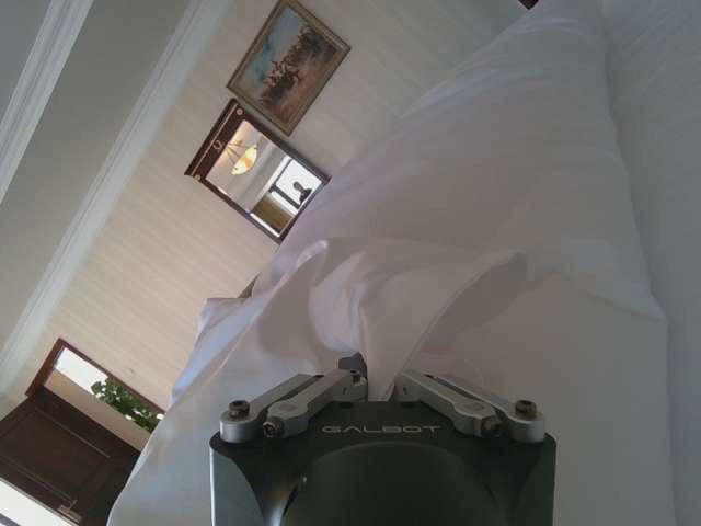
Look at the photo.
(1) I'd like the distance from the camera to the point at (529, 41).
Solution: 23.7 in
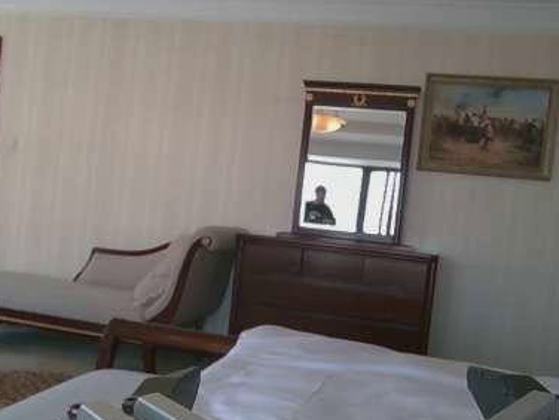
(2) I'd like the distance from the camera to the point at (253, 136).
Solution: 154.0 in
